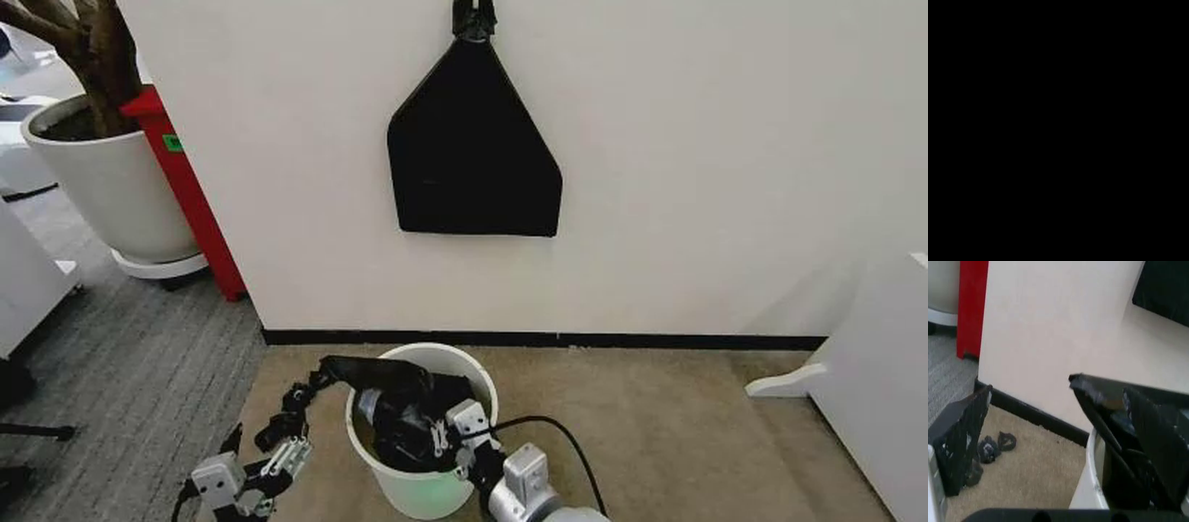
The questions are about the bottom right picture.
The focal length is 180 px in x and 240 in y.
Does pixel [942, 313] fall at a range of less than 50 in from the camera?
yes
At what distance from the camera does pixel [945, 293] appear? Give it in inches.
It's about 29 in away.
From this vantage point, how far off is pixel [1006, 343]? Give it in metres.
0.56 m or so.
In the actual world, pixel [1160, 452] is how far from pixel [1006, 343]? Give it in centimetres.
It comes to 54 cm.
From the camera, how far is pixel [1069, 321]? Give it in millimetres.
522 mm.
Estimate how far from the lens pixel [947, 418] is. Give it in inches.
Looks like 3 in.
